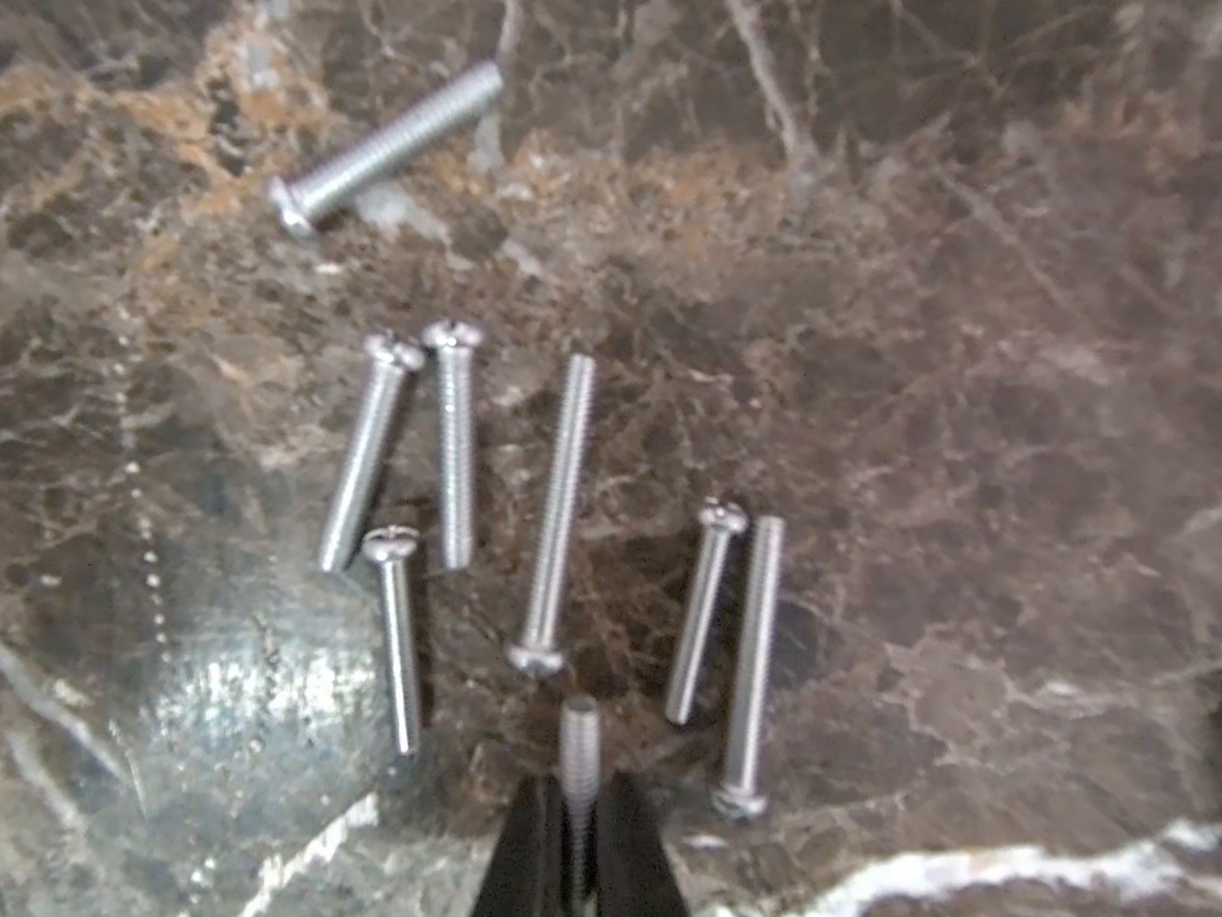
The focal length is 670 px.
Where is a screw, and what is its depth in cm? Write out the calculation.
Pixel: (307, 198)
Edges: (279, 216), (500, 91)
Size in pixels = √((500 - 279)² + (216 - 91)²) = 254 px
Physical size ≈ 3.2 cm
Distance = focal length × physical size / size in pixels = 670 × 3.2 / 254 = 8.4 cm
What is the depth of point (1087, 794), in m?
0.112
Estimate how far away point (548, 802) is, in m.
0.093
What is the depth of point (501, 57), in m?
0.090
